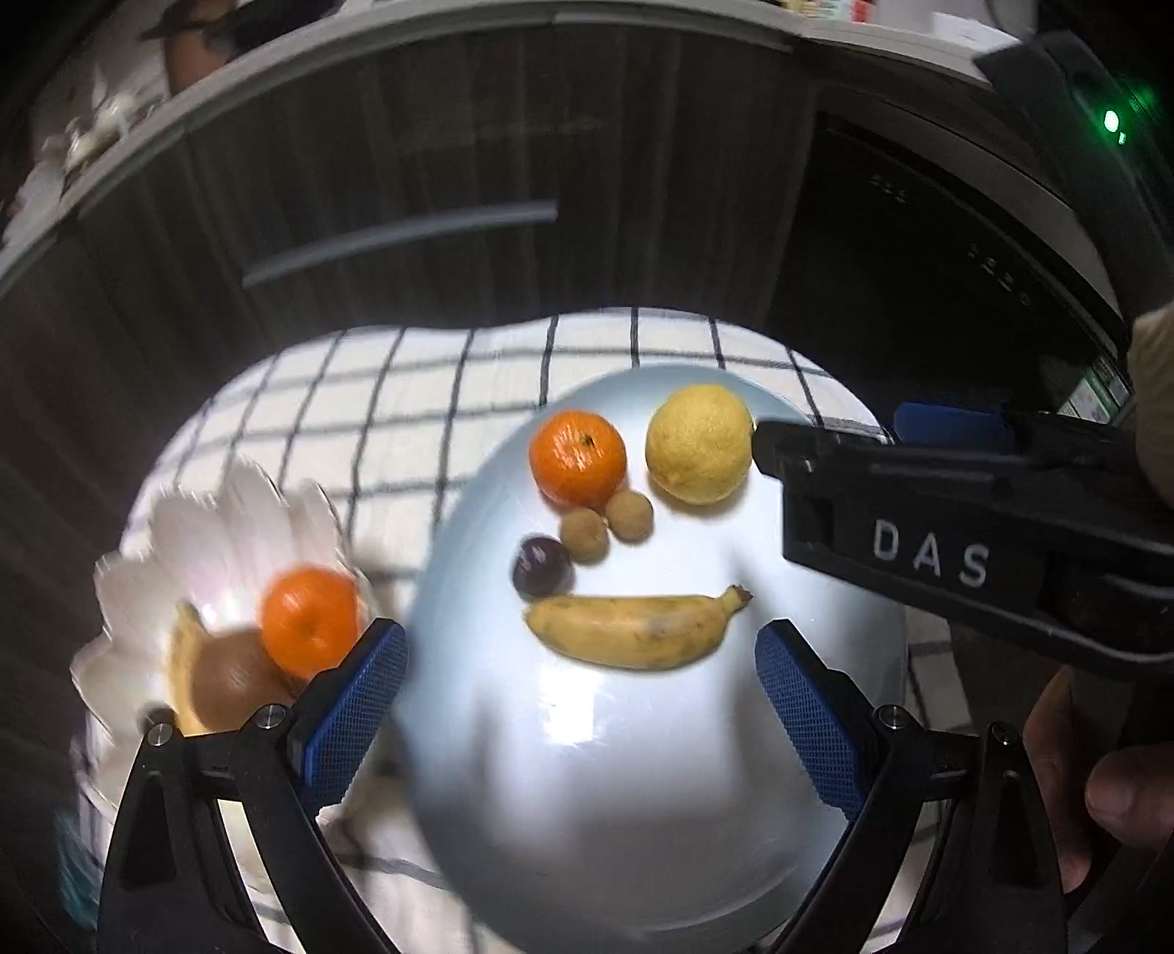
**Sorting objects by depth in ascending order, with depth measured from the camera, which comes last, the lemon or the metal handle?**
the metal handle

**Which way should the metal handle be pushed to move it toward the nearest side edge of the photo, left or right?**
left

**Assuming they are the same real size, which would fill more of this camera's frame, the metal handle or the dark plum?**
the dark plum

